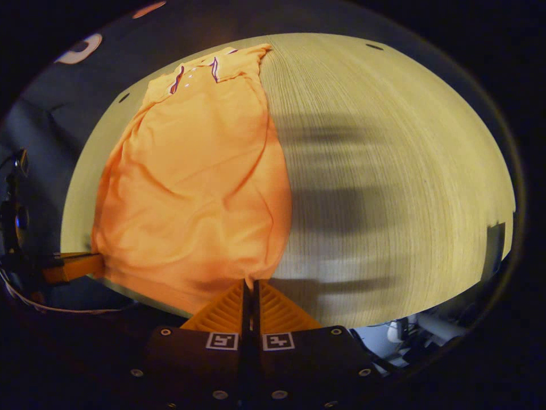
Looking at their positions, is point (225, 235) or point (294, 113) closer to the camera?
point (225, 235)

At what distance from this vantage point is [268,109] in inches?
7.33

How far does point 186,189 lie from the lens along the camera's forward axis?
0.536 feet

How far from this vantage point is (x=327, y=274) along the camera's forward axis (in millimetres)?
127

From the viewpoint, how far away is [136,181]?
0.179 meters

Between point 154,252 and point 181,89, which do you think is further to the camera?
point 181,89

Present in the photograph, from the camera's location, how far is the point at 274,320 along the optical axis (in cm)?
8.0

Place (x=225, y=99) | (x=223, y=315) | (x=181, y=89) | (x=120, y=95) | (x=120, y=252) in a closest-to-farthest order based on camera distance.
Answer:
1. (x=223, y=315)
2. (x=120, y=252)
3. (x=225, y=99)
4. (x=181, y=89)
5. (x=120, y=95)

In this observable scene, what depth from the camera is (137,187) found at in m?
0.177

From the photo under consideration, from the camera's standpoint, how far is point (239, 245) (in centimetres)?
13.9

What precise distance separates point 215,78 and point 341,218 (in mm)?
302

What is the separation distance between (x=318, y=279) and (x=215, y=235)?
9.3cm

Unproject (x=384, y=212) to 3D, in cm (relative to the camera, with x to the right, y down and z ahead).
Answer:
(9.3, 0.6, 13.2)

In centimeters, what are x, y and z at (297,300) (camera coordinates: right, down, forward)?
(2.1, 8.4, 12.5)

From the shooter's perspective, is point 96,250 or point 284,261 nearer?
point 284,261

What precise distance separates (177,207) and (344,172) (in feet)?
0.524

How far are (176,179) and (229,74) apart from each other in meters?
0.223

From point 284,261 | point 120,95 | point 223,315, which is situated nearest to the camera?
point 223,315

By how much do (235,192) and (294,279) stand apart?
0.095 m

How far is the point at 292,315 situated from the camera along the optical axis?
83 mm

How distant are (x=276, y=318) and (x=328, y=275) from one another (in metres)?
0.061

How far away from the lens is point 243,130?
17.3 cm

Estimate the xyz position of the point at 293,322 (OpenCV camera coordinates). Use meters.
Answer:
(0.013, 0.069, 0.077)
